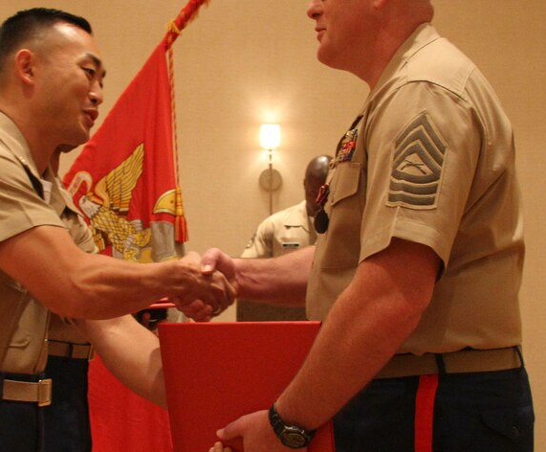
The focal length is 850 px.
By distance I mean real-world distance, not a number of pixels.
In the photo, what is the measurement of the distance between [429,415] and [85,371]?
3.24 feet

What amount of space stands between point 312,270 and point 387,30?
0.43m

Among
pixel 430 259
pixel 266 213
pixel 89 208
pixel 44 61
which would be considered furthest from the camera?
pixel 266 213

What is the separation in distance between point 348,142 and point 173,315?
1.59 m

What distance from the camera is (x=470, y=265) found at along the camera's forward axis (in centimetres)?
133

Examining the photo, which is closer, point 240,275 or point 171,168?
point 240,275

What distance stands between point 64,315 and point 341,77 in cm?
398

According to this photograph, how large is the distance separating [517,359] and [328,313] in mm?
316

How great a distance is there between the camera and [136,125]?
3.19 meters

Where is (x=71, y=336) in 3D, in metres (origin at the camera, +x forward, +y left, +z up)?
(1.99, 0.48, -0.26)

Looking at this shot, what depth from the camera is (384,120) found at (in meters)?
1.31

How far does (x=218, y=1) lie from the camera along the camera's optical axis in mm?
5203

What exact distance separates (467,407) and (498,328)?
0.13 metres

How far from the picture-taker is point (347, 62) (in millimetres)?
1571

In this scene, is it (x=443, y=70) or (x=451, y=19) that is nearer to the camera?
(x=443, y=70)

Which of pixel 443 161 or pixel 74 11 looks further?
pixel 74 11

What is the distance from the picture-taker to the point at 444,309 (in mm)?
1306

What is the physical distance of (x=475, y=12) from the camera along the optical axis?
526 centimetres

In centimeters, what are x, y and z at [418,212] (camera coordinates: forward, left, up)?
(121, -20, 2)

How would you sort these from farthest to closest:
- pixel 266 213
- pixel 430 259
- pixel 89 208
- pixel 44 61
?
pixel 266 213 → pixel 89 208 → pixel 44 61 → pixel 430 259

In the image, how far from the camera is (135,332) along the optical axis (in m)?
1.95

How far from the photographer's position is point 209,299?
1.76 meters

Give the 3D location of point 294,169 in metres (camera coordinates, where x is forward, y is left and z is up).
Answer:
(5.11, -0.13, 0.34)
